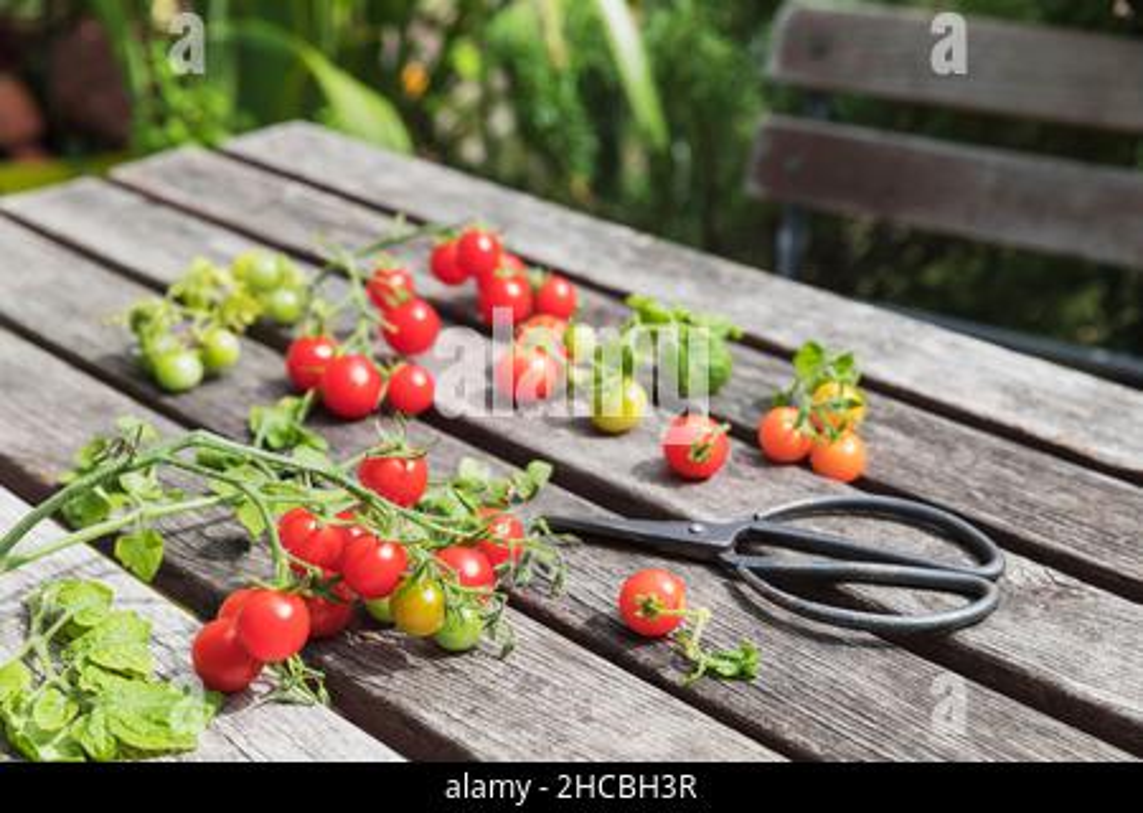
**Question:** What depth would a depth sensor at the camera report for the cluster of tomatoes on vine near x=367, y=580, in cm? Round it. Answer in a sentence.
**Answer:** It's roughly 85 centimetres from the lens.

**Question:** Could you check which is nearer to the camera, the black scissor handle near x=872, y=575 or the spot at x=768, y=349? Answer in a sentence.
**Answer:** The black scissor handle near x=872, y=575 is in front.

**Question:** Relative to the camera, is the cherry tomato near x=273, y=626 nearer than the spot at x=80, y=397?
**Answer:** Yes

